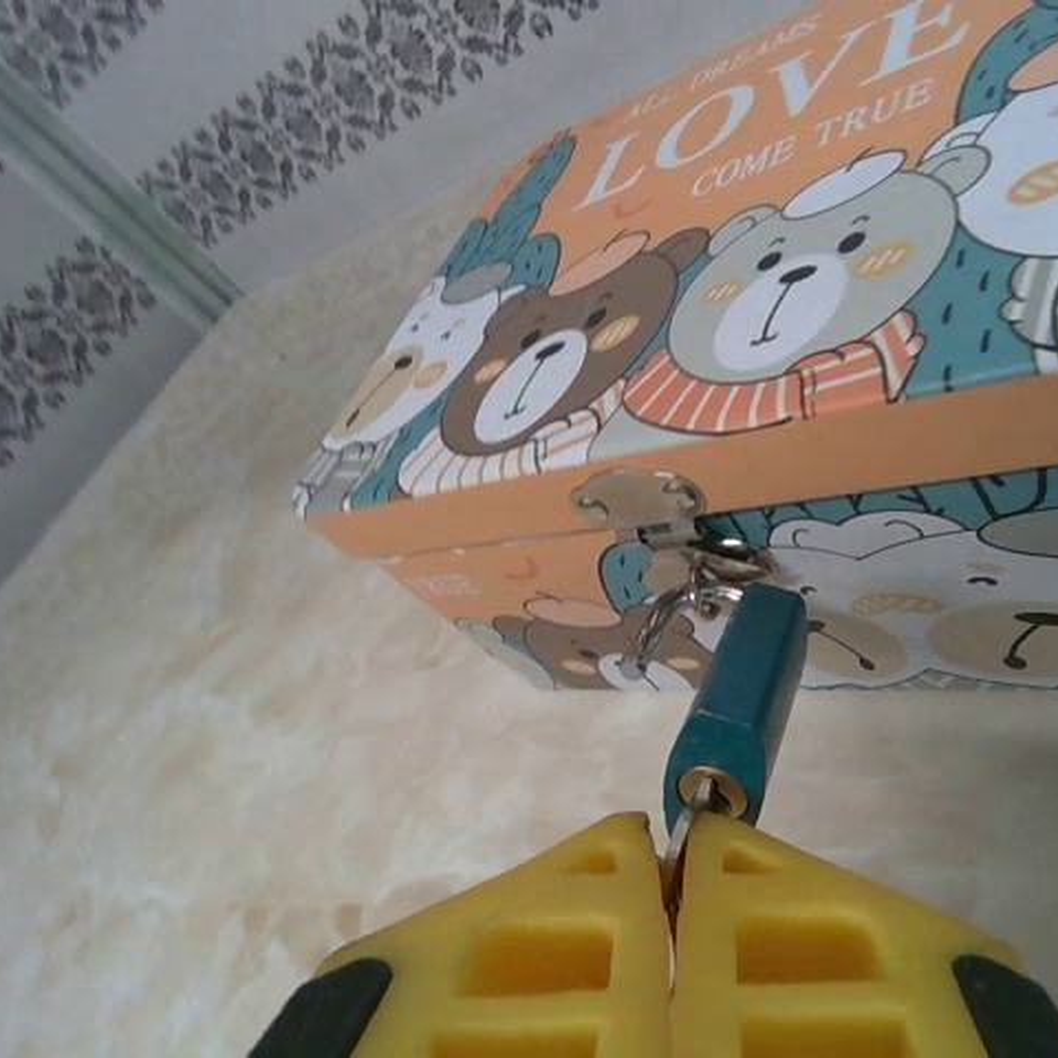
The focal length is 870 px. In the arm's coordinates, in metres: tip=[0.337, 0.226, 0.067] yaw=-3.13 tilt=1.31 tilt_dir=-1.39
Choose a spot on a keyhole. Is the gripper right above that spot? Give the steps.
Keyhole: pixel (715, 785)
Spot straight below the gripper: (872, 1014)
Gap right in the image ≈ 0.006 m (measured in the arm's xy plane; from this camera angle, the point appears left of the landing spot)
Gap up in the image ≈ 0.008 m
Image right, in the arm's axes = (cos(yaw), sin(yaw)) = (cos(-3.13), sin(-3.13)) = (-1.000, -0.012)
Image up, in the arm's axes = (-sin(yaw), cos(yaw)) = (0.012, -1.000)
Move = gap right × image right + gap up × image up = 0.006 × (-1.000, -0.012) + 0.008 × (0.012, -1.000) = (-0.006, -0.008) m
Target = tip + move = (0.337, 0.226) + (-0.006, -0.008) = (0.331, 0.218) m
Distance to move = √((-0.006)² + (-0.008)²) = 0.010 m
Lined up (within 0.02 m)? 0.010 < 0.02, so yes
